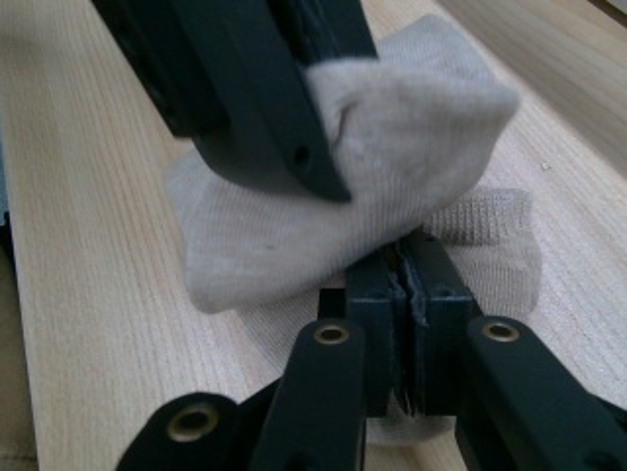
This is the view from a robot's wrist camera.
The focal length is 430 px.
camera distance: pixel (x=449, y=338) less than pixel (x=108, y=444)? yes
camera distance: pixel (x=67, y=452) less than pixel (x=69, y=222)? yes
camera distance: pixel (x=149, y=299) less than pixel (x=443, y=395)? no
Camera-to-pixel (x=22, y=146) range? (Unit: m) 0.171 metres
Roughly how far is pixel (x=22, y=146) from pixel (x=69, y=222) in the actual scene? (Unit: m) 0.047 metres
